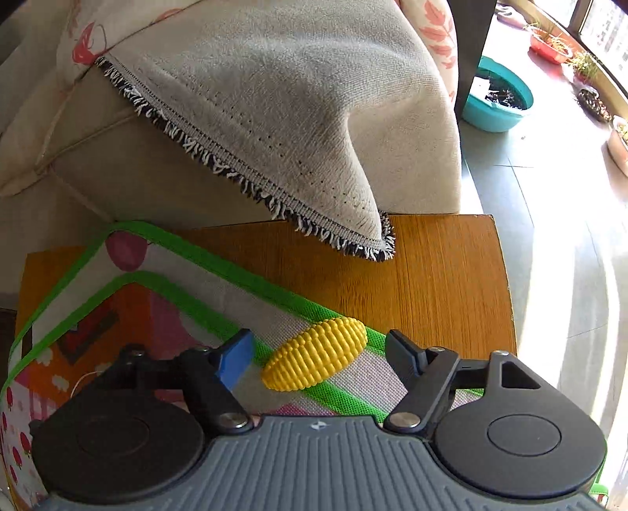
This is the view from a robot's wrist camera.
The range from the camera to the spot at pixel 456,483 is 3.8 centimeters.
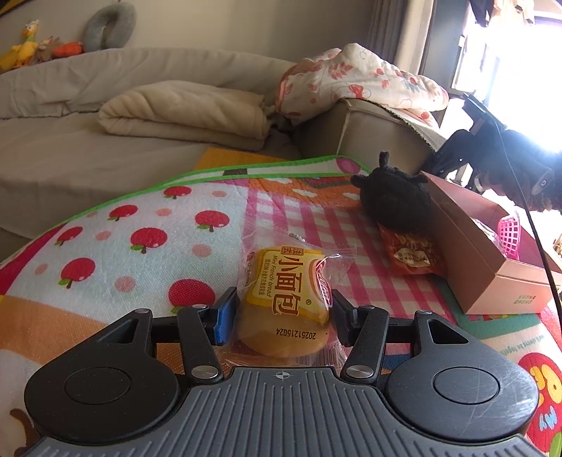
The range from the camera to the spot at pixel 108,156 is 46.5 centimeters.
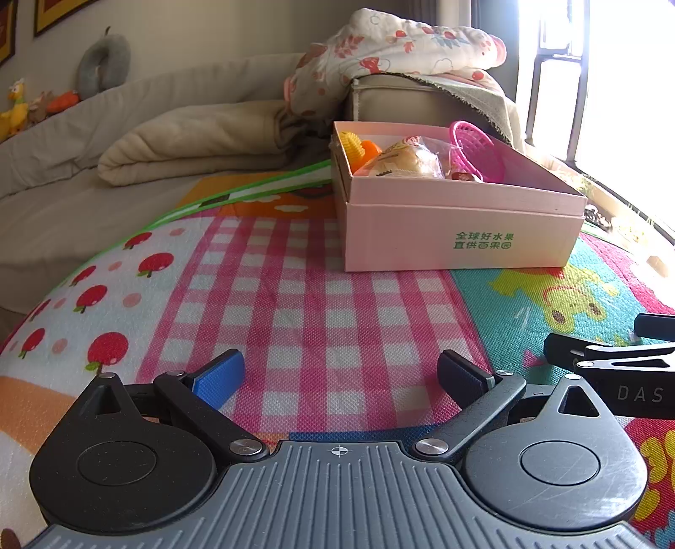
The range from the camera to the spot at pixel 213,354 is 15.5 centimeters.
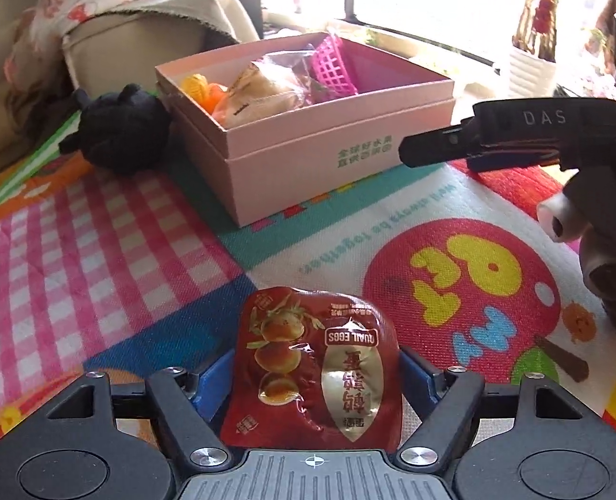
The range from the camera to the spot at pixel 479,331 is 16.7 centimeters.
